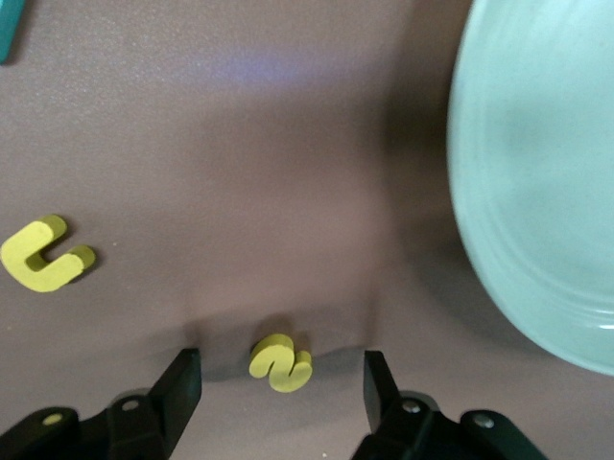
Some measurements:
(1) To center the gripper on the green plate at pixel (537, 192), go left or right?
Solution: right
(2) gripper cam: up or down to line up with the green plate at pixel (537, 192)?
Solution: up
(3) What's the camera depth reading for the green plate at pixel (537, 192)?
Solution: 133 millimetres
